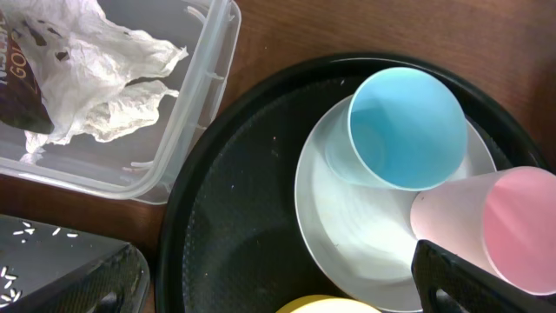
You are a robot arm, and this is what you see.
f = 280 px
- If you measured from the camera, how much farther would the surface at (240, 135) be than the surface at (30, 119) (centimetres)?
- The gap is 6.3 cm.
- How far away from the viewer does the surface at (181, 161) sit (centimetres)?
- Approximately 22.9 cm.
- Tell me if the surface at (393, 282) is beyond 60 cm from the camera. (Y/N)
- N
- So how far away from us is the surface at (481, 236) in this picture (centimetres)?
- It's roughly 16.5 cm from the lens.
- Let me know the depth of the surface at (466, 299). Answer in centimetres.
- Maybe 7.0 cm.
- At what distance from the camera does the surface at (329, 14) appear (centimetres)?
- Approximately 28.1 cm.
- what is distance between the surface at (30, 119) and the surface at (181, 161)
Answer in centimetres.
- Looks like 9.8 cm.
